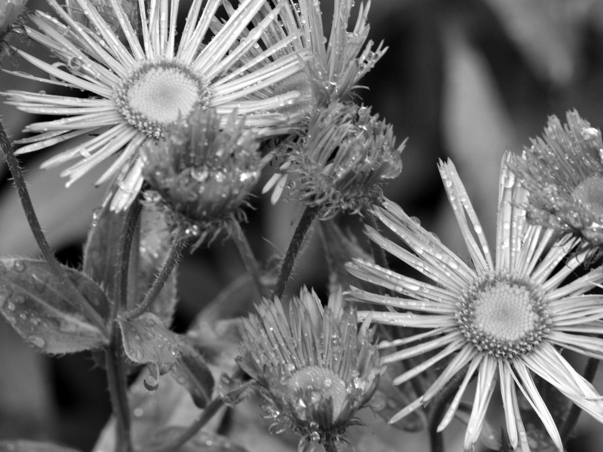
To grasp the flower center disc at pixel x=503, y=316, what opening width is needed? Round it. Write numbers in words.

One centimetre

